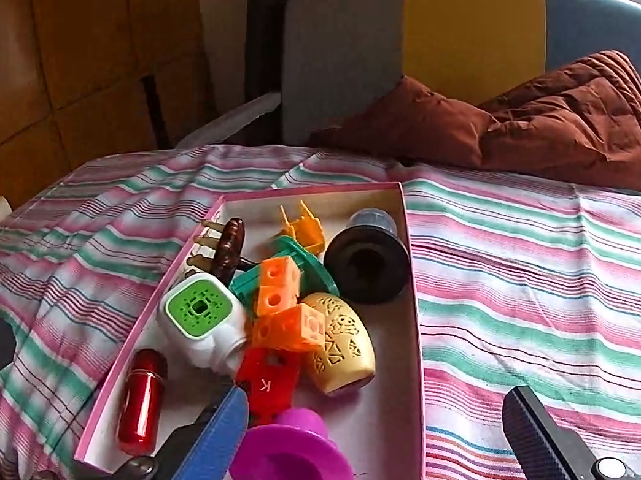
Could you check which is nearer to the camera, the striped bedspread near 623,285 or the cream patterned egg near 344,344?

The closer one is the cream patterned egg.

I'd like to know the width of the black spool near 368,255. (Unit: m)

About 0.052 metres across.

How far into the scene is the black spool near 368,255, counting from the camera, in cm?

25.2 centimetres or so.

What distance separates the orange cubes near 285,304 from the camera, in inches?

That's 8.3 inches.

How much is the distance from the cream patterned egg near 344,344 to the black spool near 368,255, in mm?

Just about 71 millimetres.

